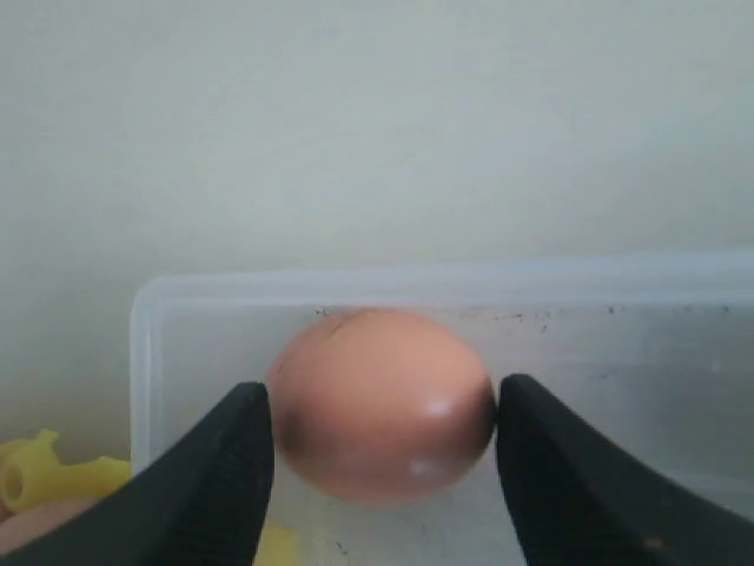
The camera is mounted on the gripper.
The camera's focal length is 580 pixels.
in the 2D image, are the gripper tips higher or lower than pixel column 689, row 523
higher
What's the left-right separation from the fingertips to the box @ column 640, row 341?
2.4 inches to the right
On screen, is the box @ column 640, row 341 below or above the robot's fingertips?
above
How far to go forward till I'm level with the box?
0.8 inches
